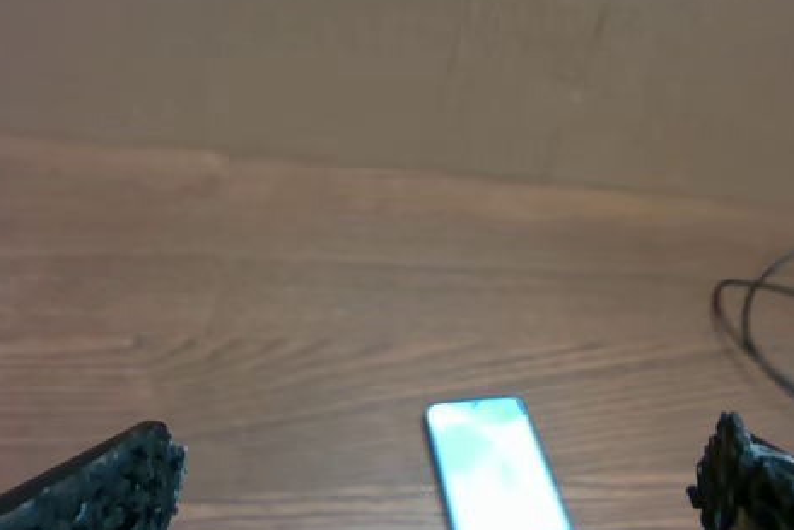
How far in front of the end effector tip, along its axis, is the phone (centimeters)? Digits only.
17.4
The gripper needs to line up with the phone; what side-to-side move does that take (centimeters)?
3.7 to the right
